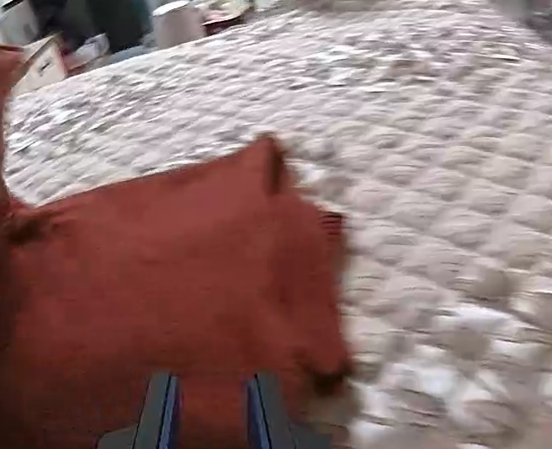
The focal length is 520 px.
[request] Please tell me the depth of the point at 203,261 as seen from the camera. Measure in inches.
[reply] 8.9 inches
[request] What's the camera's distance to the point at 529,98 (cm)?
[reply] 34.4 centimetres
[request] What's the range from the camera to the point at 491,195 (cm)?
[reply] 27.2 centimetres
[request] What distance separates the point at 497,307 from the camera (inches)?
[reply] 8.2 inches
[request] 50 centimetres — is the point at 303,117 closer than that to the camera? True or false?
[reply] True
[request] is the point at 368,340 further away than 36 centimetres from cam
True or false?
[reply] False
